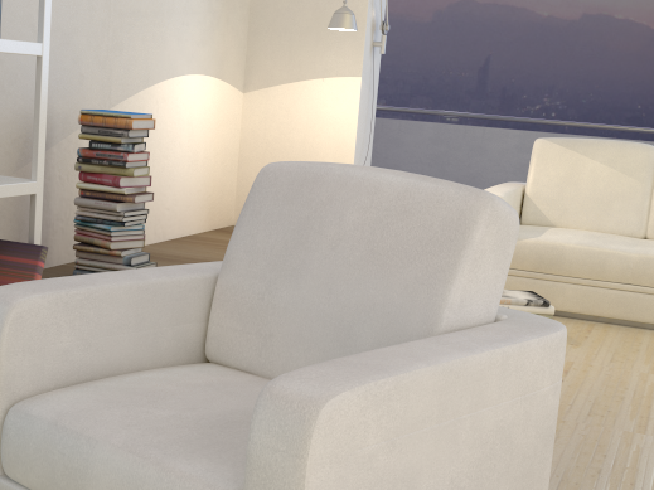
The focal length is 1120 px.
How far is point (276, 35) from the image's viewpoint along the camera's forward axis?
644 cm

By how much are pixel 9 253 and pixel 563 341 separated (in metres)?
2.14

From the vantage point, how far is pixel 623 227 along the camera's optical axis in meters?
5.93

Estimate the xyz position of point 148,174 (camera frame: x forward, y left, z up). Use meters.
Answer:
(4.57, 0.74, 0.29)

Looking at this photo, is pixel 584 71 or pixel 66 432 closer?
pixel 66 432

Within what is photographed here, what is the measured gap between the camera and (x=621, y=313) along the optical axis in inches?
214

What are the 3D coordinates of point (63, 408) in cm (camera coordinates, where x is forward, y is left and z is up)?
(211, 51, -31)

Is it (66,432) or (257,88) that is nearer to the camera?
(66,432)

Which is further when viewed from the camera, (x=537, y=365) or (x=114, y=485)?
(x=537, y=365)

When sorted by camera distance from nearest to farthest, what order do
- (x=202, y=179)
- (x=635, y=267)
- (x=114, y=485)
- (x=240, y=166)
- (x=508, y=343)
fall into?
(x=114, y=485), (x=508, y=343), (x=635, y=267), (x=202, y=179), (x=240, y=166)

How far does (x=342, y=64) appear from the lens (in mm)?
6337

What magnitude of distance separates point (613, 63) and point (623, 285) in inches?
375

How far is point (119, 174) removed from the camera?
14.6 ft

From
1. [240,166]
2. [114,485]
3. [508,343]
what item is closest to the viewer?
[114,485]

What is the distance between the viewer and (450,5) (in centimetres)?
1342

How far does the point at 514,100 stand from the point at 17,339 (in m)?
12.3

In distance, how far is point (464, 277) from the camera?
223 cm

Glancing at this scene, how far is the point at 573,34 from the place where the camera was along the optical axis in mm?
14093

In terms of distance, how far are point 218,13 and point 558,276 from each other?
2291 mm

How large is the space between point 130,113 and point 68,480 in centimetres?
257

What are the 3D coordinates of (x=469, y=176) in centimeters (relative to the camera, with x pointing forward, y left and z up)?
(992, -124, 60)

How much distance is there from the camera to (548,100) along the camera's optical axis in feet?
46.3

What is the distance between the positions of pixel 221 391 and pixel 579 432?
5.60 feet
